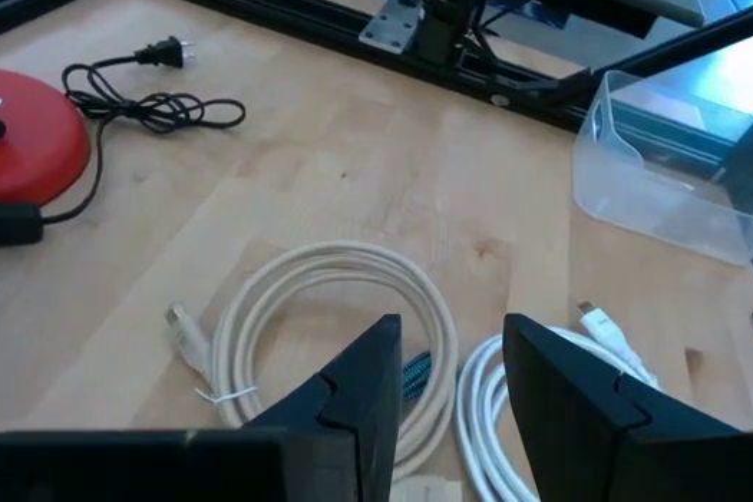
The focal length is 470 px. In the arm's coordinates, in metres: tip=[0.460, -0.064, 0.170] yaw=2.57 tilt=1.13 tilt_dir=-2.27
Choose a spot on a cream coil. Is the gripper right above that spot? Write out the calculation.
Cream coil: at (321, 330)
Spot straight below the gripper: below the picture
Gap right in the picture ~ -0.024 m
Gap up in the picture ~ 0.104 m
Picture right, in the arm's axes = (cos(yaw), sin(yaw)) = (cos(2.57), sin(2.57)) = (-0.841, 0.541)
Picture up, in the arm's axes = (-sin(yaw), cos(yaw)) = (-0.541, -0.841)
Move = gap right * picture right + gap up * picture up = -0.024 * (-0.841, 0.541) + 0.104 * (-0.541, -0.841) = (-0.036, -0.100) m
Target = tip + move = (0.460, -0.064) + (-0.036, -0.100) = (0.424, -0.164) m
Distance to move = sqrt((-0.036)**2 + (-0.100)**2) = 0.106 m
Lined up (within 0.02 m)? 0.106 >= 0.02, so no
